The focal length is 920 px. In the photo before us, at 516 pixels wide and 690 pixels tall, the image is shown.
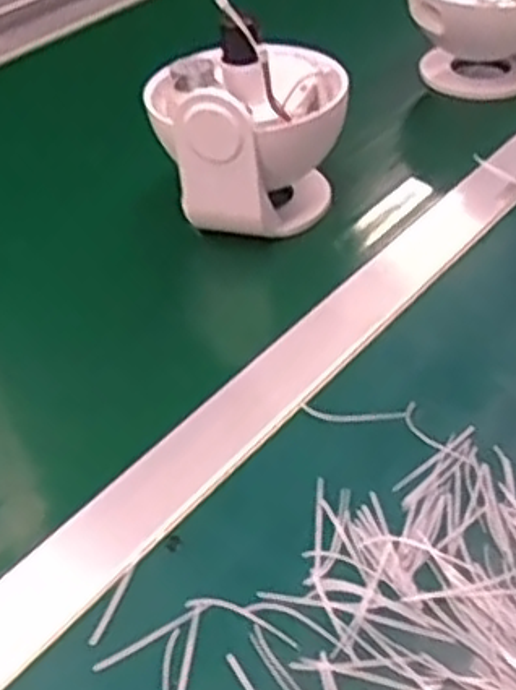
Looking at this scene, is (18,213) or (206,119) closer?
(206,119)

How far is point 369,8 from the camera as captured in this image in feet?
2.619

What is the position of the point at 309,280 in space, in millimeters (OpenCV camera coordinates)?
(33, -41, 601)

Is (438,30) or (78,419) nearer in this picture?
(438,30)

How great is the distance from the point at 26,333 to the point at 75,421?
4.69 inches

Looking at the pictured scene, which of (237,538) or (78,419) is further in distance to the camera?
(78,419)

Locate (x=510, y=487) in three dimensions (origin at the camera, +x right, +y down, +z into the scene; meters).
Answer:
(0.112, 0.063, 0.397)

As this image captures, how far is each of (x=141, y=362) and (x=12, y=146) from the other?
10.46 inches

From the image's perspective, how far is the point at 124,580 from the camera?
380 mm

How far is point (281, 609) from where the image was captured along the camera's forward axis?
36.0 cm

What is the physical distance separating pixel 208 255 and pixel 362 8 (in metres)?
0.334

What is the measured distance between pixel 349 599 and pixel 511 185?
1.156ft

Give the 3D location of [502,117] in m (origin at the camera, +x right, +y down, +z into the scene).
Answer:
(0.191, -0.177, 0.727)

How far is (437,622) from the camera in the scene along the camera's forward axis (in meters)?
0.348

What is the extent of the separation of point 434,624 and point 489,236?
0.293 meters

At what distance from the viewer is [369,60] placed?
32.27 inches

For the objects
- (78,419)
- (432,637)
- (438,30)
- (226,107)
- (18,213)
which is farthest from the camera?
(78,419)

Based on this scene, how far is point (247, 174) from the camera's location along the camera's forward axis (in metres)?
0.531

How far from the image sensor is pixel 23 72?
884mm

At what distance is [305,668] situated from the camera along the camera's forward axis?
1.107 ft

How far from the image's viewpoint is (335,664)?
13.29 inches

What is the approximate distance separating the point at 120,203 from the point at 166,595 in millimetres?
649

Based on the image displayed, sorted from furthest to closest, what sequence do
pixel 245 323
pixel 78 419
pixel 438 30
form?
pixel 78 419 → pixel 438 30 → pixel 245 323
